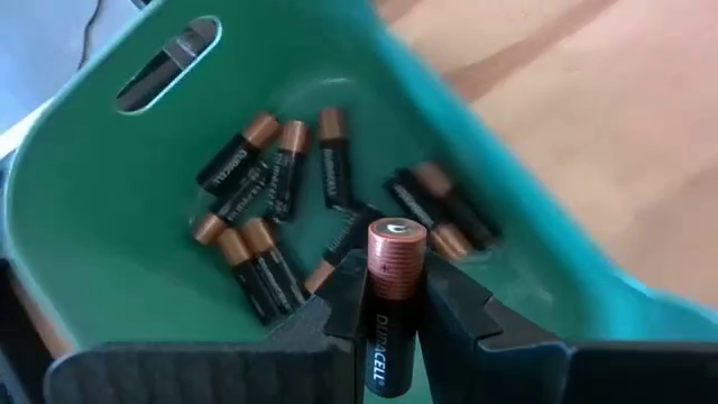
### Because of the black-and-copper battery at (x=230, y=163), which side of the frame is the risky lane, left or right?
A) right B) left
B

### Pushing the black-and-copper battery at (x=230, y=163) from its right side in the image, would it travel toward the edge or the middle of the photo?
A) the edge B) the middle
A

